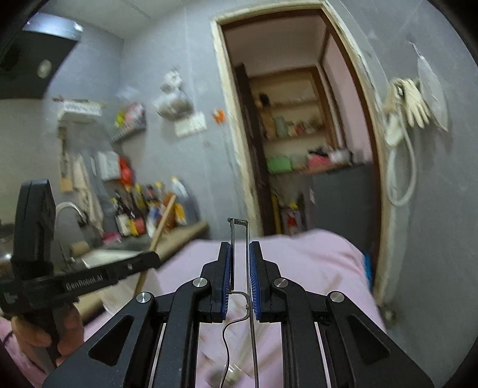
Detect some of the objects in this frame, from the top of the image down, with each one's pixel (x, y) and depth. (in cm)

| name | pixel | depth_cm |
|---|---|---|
| green plastic basket | [280, 164] | 194.2 |
| beige cloth | [87, 201] | 70.4 |
| white plastic container | [186, 214] | 86.1 |

